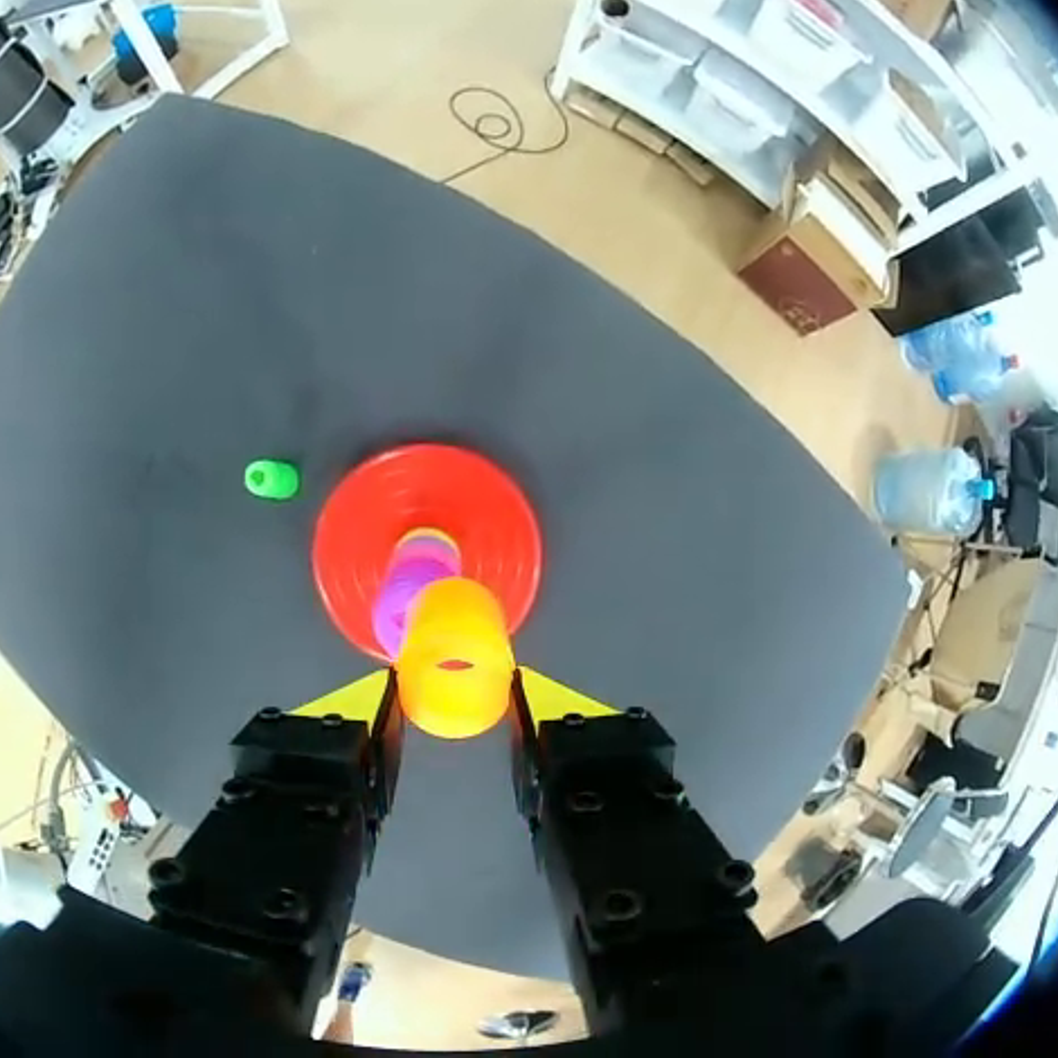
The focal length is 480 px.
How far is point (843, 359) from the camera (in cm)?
121.8
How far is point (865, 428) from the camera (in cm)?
122.5
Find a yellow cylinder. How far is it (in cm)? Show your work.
Pixel: (455, 658)
Edges: (397, 658), (512, 658)
Apparent size = 512 − 397 = 115 px
True size ≈ 3.2 cm
Depth = focal length × true size / apparent size = 480 × 3.2 / 115 = 13.4 cm
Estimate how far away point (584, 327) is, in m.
0.378
